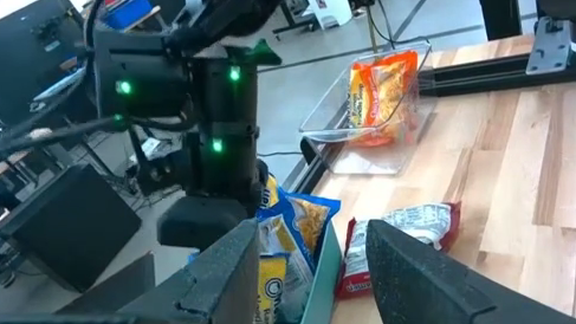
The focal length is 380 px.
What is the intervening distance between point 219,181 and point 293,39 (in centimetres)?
458.8

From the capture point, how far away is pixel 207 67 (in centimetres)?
30.4

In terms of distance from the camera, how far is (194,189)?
33.2 cm

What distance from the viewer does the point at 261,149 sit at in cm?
285.2

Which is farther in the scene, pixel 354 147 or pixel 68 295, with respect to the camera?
pixel 68 295

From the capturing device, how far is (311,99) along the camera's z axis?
313.9cm

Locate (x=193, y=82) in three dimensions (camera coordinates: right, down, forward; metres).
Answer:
(-0.076, -0.064, 0.307)

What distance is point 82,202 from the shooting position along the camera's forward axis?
2.33m

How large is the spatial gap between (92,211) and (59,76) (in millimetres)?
1264

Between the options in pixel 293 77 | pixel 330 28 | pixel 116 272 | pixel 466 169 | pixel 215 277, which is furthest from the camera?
pixel 330 28

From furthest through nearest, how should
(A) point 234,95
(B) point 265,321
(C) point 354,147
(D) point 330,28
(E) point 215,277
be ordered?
(D) point 330,28, (C) point 354,147, (B) point 265,321, (A) point 234,95, (E) point 215,277

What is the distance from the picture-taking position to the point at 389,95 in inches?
24.74

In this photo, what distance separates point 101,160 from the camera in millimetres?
3605

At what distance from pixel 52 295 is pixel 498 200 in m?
2.79

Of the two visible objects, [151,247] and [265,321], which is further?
[151,247]

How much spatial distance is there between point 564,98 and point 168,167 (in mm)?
547

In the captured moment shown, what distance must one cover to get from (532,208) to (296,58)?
3.83 m

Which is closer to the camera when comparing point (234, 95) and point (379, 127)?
point (234, 95)

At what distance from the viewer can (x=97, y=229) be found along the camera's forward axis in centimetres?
239.8

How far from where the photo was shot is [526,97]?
0.58m

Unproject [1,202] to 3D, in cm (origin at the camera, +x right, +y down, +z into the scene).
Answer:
(-233.0, 33.2, 302.7)

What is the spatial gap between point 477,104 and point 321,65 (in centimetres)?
312.3

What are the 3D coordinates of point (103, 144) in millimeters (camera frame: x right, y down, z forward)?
(-1975, -183, 4043)
